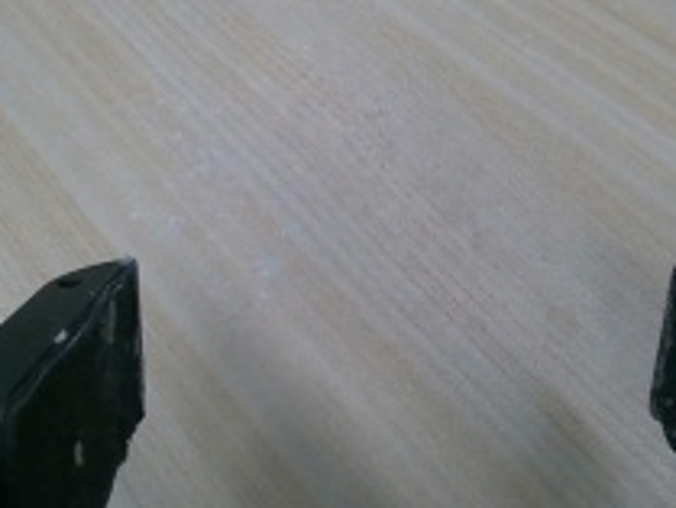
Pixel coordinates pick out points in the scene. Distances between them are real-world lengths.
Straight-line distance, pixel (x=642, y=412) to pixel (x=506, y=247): 37 mm.
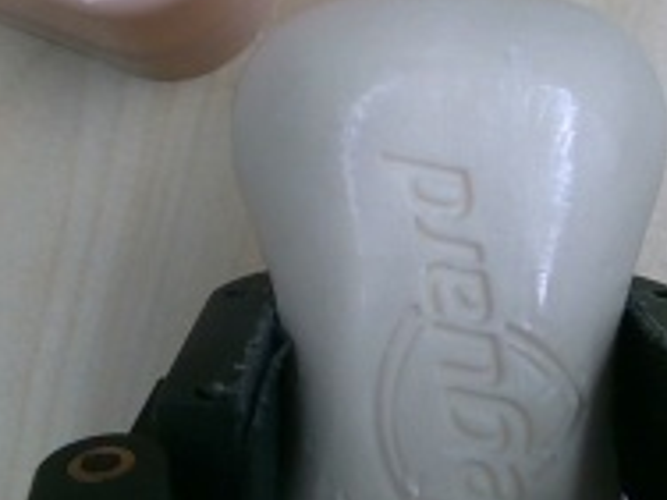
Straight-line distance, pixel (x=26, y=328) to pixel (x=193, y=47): 64 mm.
